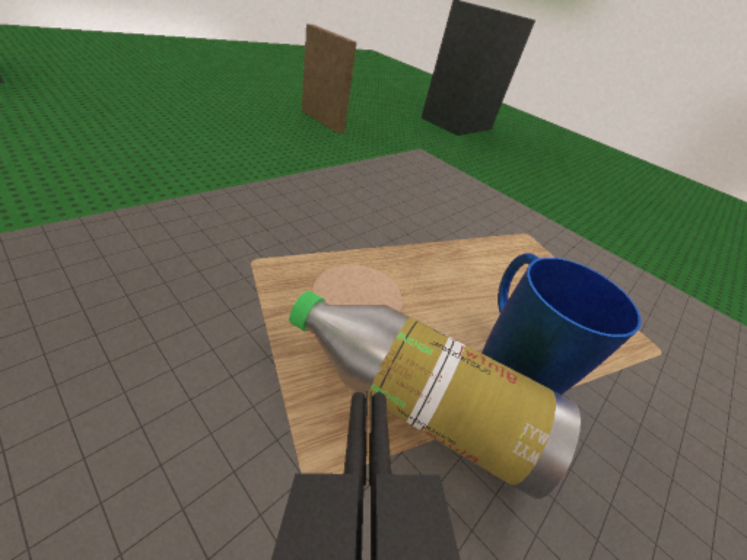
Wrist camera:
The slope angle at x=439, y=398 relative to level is 51 deg.
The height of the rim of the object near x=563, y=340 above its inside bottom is 0.097 m.
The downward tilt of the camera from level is 41 deg.
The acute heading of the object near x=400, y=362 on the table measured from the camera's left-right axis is 28 deg.
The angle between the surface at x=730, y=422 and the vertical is 90 deg.
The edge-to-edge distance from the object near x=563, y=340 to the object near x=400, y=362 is 0.008 m.
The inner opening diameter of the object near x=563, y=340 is 0.076 m.
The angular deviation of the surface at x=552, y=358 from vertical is 2 deg.
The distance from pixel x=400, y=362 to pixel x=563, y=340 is 0.109 m.
